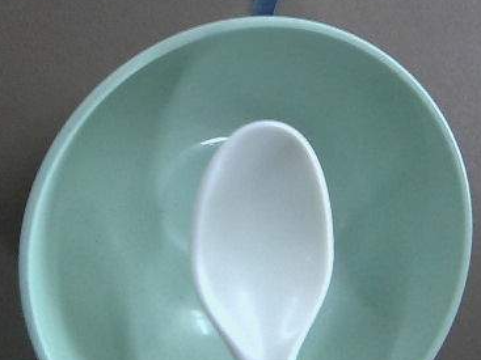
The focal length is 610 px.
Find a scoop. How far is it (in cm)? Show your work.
Pixel: (264, 217)
Opposite edges: (194, 280), (329, 280)
Size in the image = 329 − 194 = 135 px
Physical size ≈ 3.3 cm
Distance = focal length × physical size / size in the image = 610 × 3.3 / 135 = 14.9 cm
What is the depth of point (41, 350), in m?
0.162
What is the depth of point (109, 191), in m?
0.198
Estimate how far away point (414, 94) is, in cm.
18.1
